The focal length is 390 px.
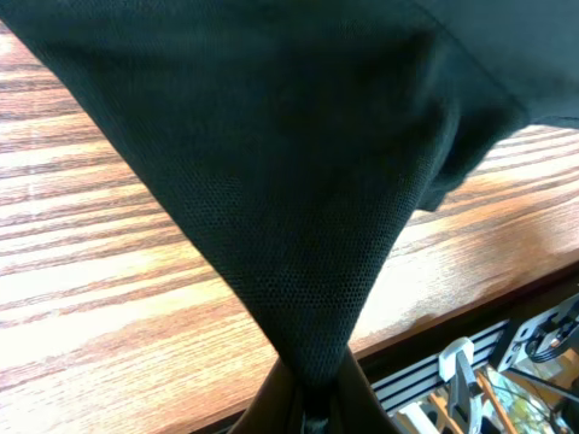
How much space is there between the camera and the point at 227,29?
11.4 cm

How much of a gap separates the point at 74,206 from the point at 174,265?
1.64 inches

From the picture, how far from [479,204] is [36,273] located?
0.211 meters

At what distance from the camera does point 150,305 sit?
0.158 metres

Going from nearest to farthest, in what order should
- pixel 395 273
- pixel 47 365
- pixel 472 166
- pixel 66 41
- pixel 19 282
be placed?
pixel 66 41 < pixel 19 282 < pixel 47 365 < pixel 472 166 < pixel 395 273

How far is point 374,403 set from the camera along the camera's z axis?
0.062m

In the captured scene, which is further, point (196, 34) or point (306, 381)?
point (196, 34)

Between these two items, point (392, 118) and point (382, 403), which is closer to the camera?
point (392, 118)

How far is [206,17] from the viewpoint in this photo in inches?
4.33

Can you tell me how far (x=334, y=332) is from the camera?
0.270 ft

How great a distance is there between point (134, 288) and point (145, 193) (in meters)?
0.041

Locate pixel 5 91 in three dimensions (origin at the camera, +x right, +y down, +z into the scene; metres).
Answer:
(-0.070, -0.031, 0.102)

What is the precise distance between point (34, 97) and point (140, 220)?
4.7cm

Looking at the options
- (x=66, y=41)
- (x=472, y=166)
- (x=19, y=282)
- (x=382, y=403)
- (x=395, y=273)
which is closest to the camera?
(x=66, y=41)

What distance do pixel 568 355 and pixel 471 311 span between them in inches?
5.16

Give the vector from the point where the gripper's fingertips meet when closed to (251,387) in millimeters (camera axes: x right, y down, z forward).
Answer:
(-28, 61, 125)

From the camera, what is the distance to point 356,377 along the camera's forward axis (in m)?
0.070

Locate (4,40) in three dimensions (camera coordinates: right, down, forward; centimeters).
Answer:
(-6.6, -4.1, 9.6)

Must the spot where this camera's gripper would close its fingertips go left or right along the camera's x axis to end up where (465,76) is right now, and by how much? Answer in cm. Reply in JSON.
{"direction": "right", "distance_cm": 6.7}

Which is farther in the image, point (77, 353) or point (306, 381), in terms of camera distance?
point (77, 353)

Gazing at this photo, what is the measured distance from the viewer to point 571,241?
30.4cm

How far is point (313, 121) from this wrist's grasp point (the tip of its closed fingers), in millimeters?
73

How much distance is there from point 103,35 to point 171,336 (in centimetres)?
12.0

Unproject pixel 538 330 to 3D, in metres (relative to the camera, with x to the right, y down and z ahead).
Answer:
(0.203, 0.093, 0.302)

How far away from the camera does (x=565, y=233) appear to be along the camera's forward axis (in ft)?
0.954

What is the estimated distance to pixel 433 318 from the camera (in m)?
0.270

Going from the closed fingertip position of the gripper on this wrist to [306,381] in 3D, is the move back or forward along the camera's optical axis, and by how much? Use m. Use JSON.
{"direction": "back", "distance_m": 0.021}
